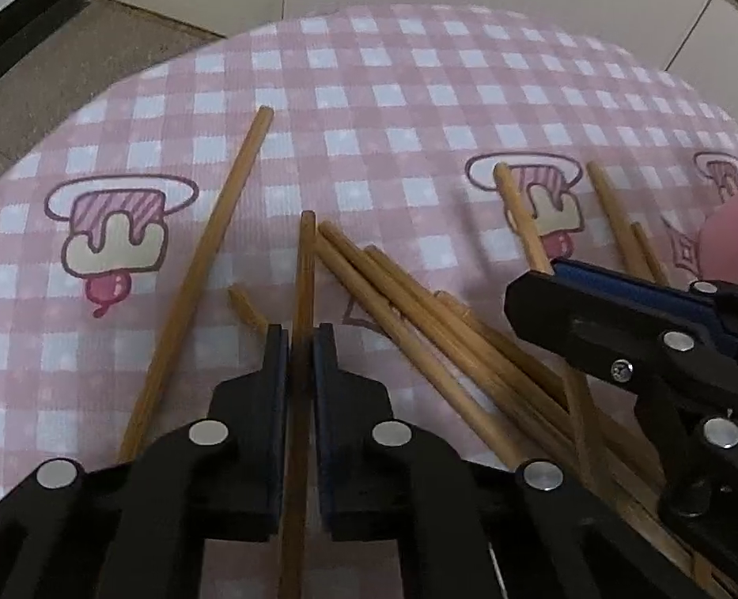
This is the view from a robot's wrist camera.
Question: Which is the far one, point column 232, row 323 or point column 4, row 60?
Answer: point column 4, row 60

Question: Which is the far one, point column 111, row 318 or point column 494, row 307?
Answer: point column 494, row 307

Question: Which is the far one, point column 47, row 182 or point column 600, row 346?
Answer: point column 47, row 182

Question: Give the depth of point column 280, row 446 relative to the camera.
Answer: around 8.5cm

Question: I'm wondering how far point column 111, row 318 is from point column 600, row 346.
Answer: around 12.9cm

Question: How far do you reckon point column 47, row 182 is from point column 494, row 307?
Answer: around 16.1cm

